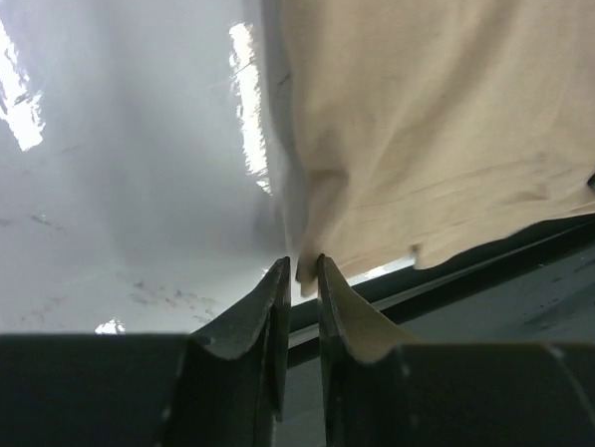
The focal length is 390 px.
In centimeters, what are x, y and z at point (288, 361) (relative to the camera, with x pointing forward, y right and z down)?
(18.7, -0.4, 6.6)

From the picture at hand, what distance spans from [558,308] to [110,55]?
1.027 ft

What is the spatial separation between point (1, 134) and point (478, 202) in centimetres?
18.2

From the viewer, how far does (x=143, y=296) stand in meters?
0.140

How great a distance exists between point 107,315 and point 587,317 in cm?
34.2

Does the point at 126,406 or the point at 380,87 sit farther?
the point at 380,87

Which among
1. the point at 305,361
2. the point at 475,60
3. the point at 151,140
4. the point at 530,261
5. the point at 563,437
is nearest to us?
the point at 563,437

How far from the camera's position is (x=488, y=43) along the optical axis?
142mm

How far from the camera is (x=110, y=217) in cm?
12.4

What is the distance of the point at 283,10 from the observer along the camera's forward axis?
0.114 metres

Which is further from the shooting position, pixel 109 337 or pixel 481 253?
pixel 481 253

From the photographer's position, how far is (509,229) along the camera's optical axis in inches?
8.09

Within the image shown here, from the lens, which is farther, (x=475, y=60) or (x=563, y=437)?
(x=475, y=60)

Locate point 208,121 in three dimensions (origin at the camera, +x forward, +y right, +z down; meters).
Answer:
(0.123, -0.028, -0.032)

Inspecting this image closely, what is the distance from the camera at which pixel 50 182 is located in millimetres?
113

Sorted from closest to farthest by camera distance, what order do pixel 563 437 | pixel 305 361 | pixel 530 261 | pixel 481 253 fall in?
pixel 563 437, pixel 305 361, pixel 481 253, pixel 530 261

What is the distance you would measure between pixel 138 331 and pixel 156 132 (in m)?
0.075

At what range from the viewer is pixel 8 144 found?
10.4 cm

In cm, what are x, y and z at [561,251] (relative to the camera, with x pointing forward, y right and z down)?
(25.4, 17.6, 1.9)

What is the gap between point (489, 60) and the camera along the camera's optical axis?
0.473ft

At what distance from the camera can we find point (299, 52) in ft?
0.397

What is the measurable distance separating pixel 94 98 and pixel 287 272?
78mm

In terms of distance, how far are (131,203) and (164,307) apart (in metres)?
0.044
